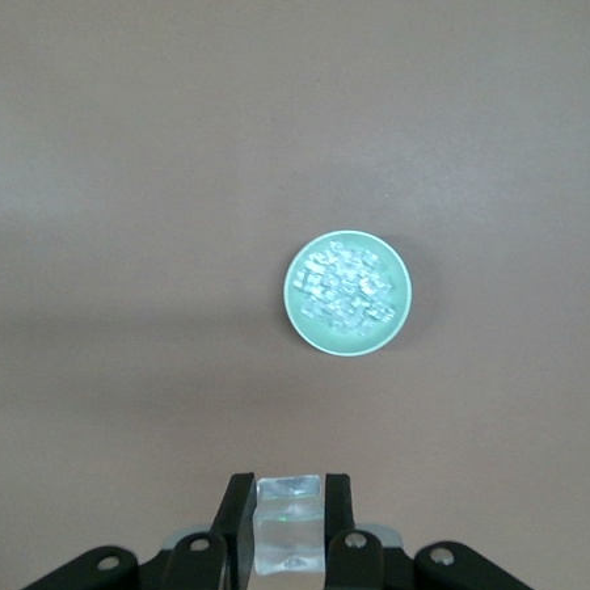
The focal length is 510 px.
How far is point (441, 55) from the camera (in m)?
0.549
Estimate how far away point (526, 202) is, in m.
0.569
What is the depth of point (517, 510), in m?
0.628
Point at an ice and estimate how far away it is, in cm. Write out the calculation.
Position in the image: (289, 510)
Endpoints: (286, 477), (290, 570)
Apparent span = √((290 − 286)² + (570 − 477)²) = 93 px
Physical span ≈ 2.5 cm
Depth = focal length × physical span / apparent span = 510 × 2.5 / 93 = 13.7 cm
